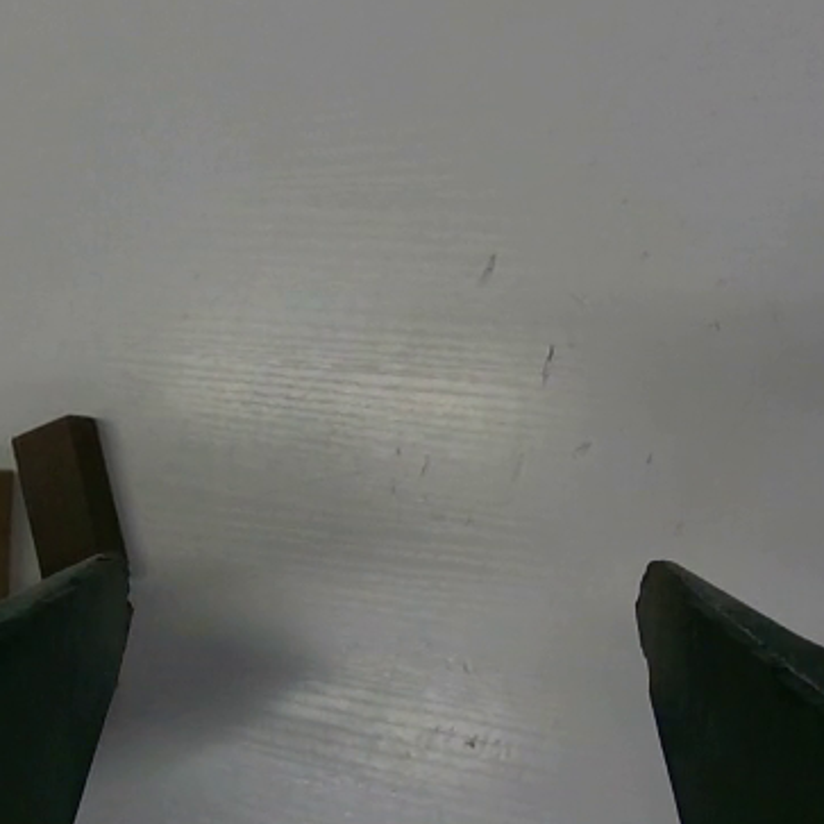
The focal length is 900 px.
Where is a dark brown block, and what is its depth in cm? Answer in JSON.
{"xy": [60, 455], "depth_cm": 32.8}
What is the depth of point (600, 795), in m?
0.268
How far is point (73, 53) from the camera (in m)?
0.349
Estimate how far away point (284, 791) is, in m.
0.306
